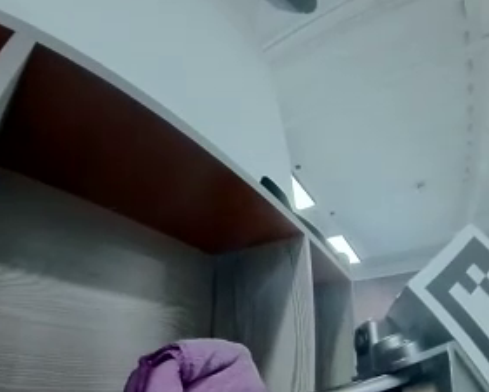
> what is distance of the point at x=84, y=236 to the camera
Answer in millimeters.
209 millimeters.
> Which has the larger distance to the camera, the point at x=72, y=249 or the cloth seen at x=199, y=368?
The point at x=72, y=249.
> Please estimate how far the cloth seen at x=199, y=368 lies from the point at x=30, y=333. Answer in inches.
5.5 inches.
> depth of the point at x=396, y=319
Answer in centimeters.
16.3 centimeters.
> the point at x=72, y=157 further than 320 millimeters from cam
No.
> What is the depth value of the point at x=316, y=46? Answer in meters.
1.706 meters.
